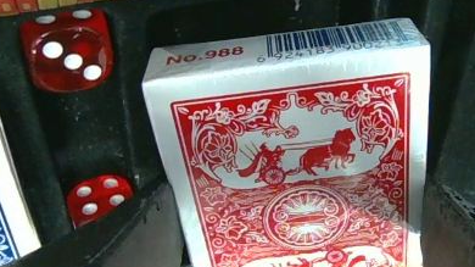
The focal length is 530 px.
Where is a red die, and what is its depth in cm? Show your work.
Location: (67, 42)
Edge pixels: (27, 60), (110, 43)
Apparent size = √((110 − 27)² + (60 − 43)²) = 85 px
Real size ≈ 1.8 cm
Distance = focal length × real size / apparent size = 530 × 1.8 / 85 = 11.2 cm
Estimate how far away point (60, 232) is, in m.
0.148
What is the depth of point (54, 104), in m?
0.132
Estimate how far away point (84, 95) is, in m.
0.133
